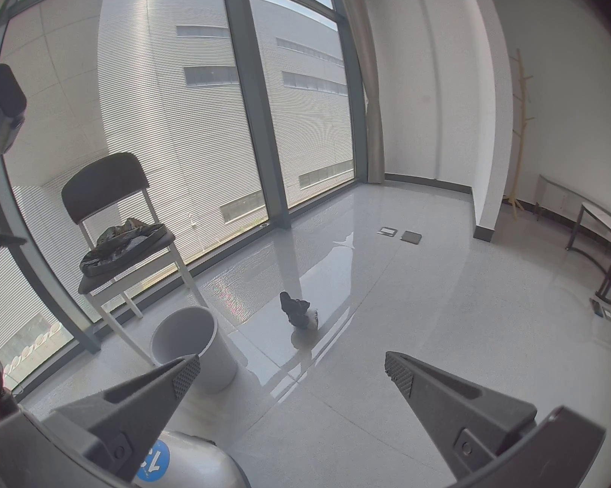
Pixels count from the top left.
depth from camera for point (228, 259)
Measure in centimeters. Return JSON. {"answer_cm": 123.0}
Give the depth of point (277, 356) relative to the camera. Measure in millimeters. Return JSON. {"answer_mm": 630}
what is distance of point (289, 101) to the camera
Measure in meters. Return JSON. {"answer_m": 1.402}
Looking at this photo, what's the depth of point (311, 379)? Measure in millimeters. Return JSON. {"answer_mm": 545}
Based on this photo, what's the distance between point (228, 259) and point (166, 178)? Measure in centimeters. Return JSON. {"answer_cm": 63.4}
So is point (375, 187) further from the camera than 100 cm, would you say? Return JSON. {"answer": true}
